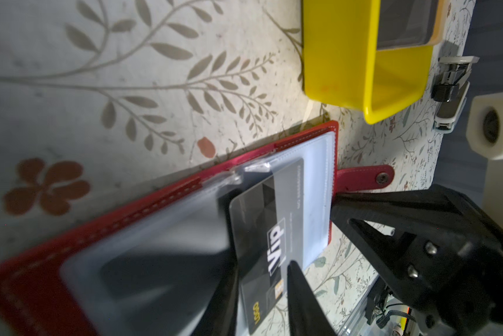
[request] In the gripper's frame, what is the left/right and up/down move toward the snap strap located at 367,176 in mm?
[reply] 81 mm to the right and 10 mm up.
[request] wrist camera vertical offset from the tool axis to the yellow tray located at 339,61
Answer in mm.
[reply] 85 mm up.
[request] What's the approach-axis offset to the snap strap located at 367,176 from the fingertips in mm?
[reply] 67 mm.
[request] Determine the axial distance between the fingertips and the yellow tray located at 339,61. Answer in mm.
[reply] 35 mm.
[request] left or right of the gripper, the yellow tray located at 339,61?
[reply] Right.
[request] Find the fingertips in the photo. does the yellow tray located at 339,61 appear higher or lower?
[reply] Higher.
